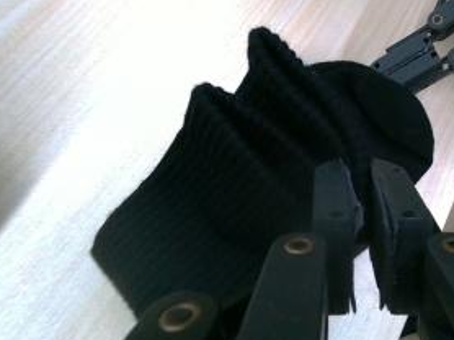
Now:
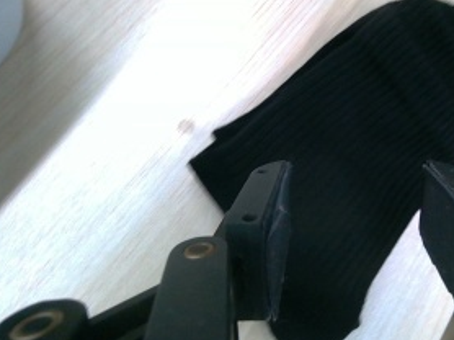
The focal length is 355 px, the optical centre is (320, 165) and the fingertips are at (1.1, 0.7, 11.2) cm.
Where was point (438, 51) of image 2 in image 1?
[357, 108]
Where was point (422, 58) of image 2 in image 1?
[345, 115]
